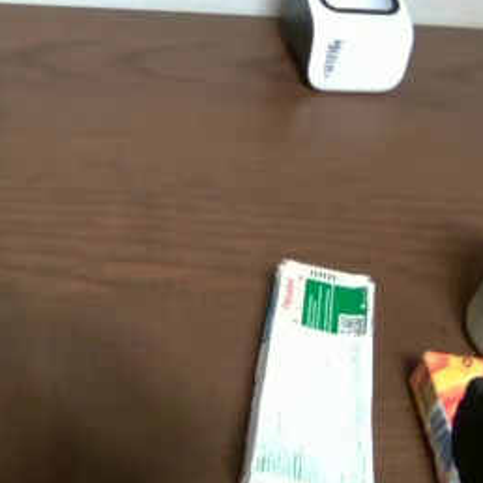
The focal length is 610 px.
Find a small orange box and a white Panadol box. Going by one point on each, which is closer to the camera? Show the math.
Small orange box: at (446, 371), depth: about 28.7 cm
White Panadol box: at (309, 453), depth: about 25.6 cm
Depths: 25.6 < 28.7
Closer: white Panadol box
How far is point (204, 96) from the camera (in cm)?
49.8
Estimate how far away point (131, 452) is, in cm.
27.2
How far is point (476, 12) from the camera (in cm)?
65.4
